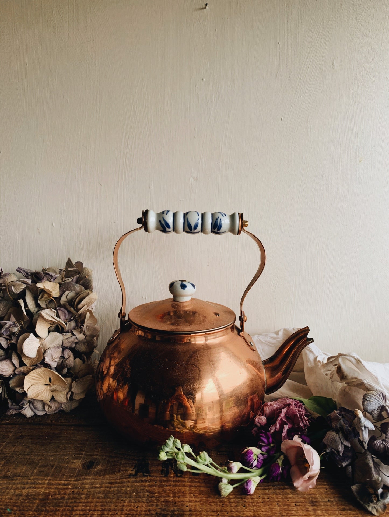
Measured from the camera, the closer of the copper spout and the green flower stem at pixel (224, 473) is the green flower stem.
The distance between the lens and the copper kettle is 17in.
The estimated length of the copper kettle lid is 4in.
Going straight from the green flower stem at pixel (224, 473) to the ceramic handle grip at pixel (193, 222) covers 9in.
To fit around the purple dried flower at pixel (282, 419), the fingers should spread 2in.
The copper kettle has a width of 9in.
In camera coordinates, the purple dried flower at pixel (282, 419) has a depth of 18in.
